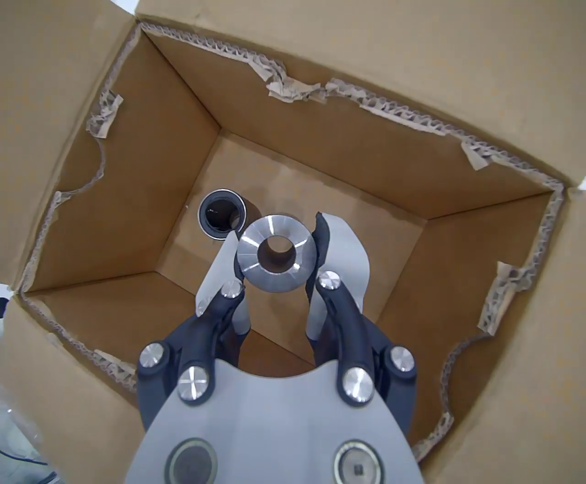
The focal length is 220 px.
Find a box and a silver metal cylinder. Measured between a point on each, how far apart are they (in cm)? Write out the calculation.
Box: pixel (442, 145), depth: about 12.1 cm
Silver metal cylinder: pixel (275, 269), depth: about 9.7 cm
Difference across the image: about 11.7 cm
Depth difference = 12.1 - 9.7 = 2.4 cm
Total distance = sqrt(difference across the image^2 + depth difference^2) = sqrt(11.7^2 + 2.4^2) = 11.9 cm
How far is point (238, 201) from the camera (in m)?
0.213
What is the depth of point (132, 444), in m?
0.126
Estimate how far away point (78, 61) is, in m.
0.130
